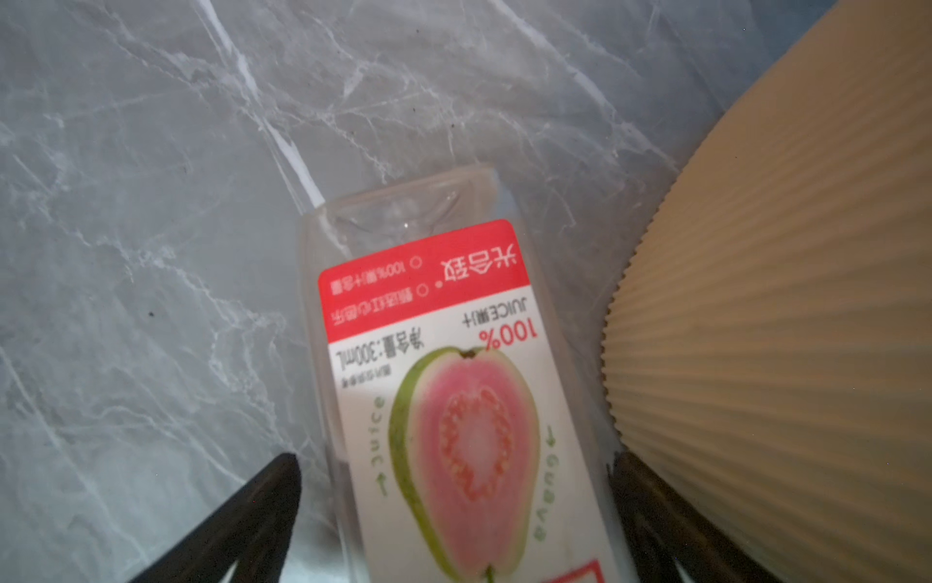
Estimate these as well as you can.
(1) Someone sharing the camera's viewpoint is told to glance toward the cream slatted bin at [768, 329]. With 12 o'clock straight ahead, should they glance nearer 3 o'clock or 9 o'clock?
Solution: 3 o'clock
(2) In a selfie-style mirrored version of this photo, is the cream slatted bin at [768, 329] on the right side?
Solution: no
